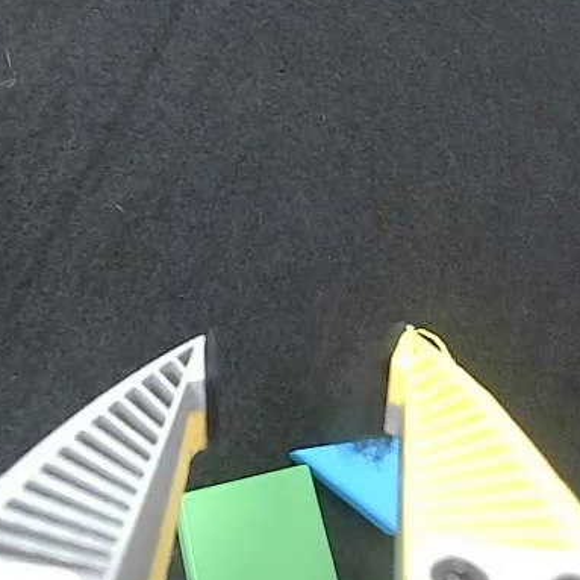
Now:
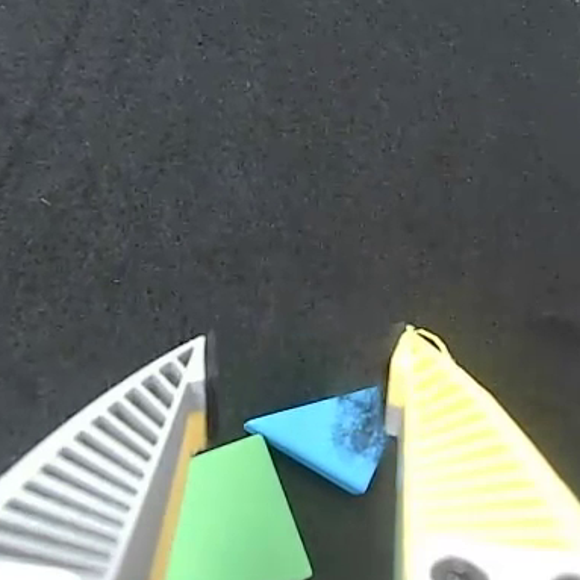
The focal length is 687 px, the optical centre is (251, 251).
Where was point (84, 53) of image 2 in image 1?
[169, 67]
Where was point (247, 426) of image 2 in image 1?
[293, 455]
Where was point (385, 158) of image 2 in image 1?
[447, 206]
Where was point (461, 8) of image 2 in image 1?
[533, 67]
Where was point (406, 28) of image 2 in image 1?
[479, 80]
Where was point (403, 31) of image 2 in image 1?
[476, 83]
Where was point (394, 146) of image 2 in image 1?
[457, 195]
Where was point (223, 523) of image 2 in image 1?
[265, 548]
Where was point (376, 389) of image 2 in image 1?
hidden
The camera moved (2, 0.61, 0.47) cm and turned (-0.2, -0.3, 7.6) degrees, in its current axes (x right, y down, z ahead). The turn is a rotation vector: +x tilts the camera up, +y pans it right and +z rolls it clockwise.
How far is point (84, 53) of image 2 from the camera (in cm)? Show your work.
Match in image 1: (169, 67)
Lens distortion: small
Corrected for the turn = (169, 67) rotated by (0.2, 0.3, -7.6) degrees = (149, 77)
Disparity in x = 149 - 84 = 65 px
Pixels from centre = 149 - 251 = -102 px
Depth = (focal length × move right - pixels from centre × move ahead) / disparity = (687 × 2 - (-102) × 0.47) / 65 = (1374 - (-47.94)) / 65 = 1421.94 / 65 = 21.9 cm
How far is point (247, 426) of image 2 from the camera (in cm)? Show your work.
Match in image 1: (293, 455)
Lens distortion: small
Corrected for the turn = (293, 455) rotated by (0.2, 0.3, -7.6) degrees = (323, 445)
Disparity in x = 323 - 247 = 76 px
Pixels from centre = 323 - 251 = 72 px
Depth = (focal length × move right - pixels from centre × move ahead) / disparity = (687 × 2 - 72 × 0.47) / 76 = (1374 - 33.84) / 76 = 1340.16 / 76 = 17.6 cm
